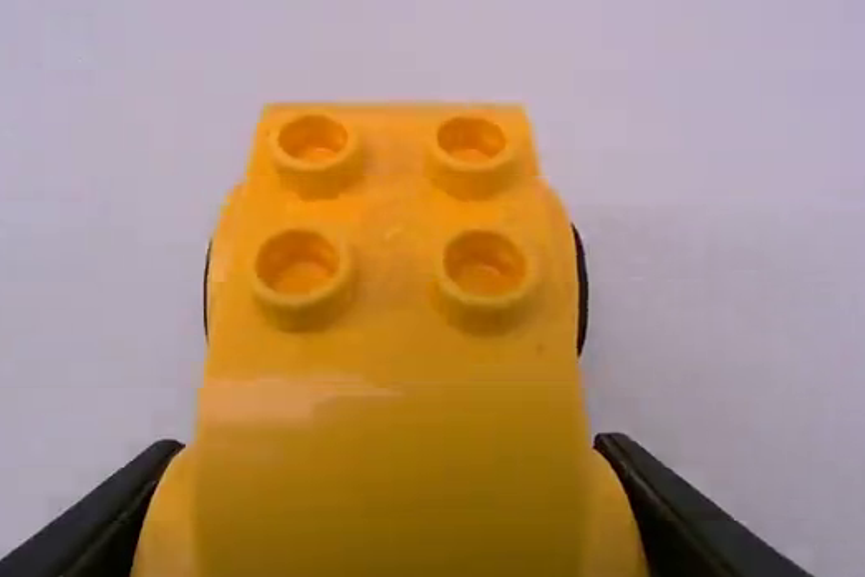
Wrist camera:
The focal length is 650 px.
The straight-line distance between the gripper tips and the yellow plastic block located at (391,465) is 4.0 cm.
